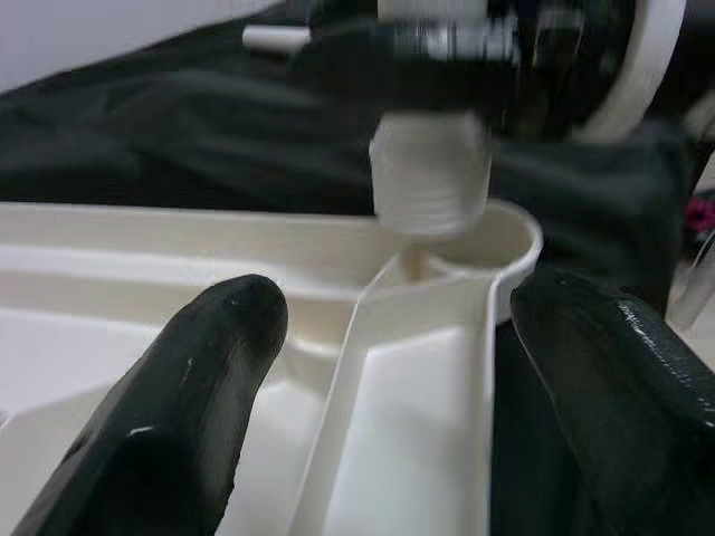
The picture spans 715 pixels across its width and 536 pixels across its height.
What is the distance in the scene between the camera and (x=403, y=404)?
0.171m

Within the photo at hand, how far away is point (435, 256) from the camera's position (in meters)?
0.218

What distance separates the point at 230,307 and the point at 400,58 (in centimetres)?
8.2

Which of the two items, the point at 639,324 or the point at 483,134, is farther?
the point at 483,134

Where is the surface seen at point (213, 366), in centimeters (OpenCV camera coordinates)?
(-2.1, 1.4, 6.6)

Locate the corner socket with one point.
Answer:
(492, 239)

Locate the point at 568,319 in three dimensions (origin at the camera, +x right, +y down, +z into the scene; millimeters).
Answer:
(35, 9, 78)

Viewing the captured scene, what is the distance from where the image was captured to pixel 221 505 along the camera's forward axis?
0.227 ft

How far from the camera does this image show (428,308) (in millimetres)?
194

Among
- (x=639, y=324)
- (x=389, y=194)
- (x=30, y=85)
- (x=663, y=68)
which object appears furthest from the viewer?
(x=30, y=85)

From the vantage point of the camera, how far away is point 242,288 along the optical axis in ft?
0.287

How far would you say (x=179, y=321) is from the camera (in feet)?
0.240

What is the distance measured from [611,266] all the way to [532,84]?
14.6 centimetres

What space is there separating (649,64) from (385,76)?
0.233ft

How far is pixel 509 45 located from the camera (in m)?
0.121

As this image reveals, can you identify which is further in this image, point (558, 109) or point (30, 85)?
point (30, 85)

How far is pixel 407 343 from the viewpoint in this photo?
19.5 centimetres

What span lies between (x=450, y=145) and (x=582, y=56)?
48 mm
